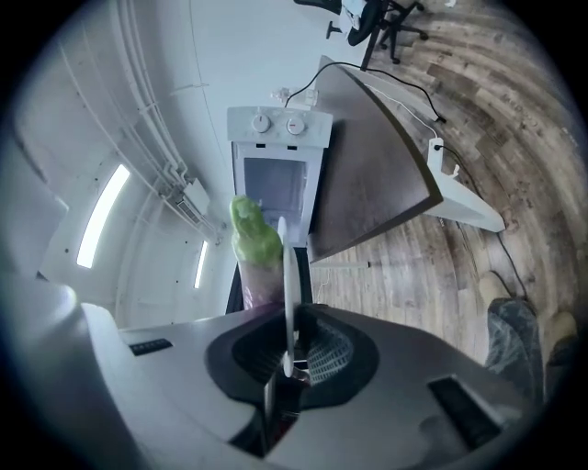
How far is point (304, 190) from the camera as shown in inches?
15.86

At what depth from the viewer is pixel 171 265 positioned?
254.4cm

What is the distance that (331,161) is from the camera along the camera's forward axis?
0.307m

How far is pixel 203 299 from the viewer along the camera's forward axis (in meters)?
3.523

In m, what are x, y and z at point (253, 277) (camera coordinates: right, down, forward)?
(-0.031, 0.034, 0.097)

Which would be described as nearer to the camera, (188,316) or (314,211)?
(314,211)

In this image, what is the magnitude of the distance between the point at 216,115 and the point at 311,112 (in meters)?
2.389

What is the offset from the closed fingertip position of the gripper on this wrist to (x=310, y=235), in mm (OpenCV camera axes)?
(61, -41, 395)

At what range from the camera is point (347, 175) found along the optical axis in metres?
0.233

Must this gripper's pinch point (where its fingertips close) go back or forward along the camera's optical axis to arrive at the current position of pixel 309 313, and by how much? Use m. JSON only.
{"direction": "back", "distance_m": 0.020}

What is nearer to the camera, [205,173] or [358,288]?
[358,288]

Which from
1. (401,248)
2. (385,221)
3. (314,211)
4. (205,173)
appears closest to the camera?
(385,221)

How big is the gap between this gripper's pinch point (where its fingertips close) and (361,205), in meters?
0.165

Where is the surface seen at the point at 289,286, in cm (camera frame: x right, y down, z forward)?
(-0.4, 4.0, 9.7)

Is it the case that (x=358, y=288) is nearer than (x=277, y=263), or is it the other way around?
(x=277, y=263)

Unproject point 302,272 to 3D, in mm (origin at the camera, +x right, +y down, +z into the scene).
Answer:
(23, 126, 426)

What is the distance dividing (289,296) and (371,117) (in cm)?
24.3

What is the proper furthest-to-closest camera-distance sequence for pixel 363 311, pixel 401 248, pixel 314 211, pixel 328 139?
1. pixel 363 311
2. pixel 401 248
3. pixel 314 211
4. pixel 328 139

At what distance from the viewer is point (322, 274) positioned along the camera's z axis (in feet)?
8.411

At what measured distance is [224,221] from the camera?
184.81 inches

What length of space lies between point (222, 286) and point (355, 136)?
4664 millimetres

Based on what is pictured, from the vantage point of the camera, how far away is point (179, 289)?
2.729 meters

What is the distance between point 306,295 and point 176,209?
10.325ft

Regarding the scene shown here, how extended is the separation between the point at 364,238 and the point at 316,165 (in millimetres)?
242

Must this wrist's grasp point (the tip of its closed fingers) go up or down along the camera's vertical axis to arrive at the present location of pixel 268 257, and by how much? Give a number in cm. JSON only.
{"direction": "up", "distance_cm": 3.5}

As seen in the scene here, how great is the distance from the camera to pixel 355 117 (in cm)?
19.0

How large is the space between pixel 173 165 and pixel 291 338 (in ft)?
9.766
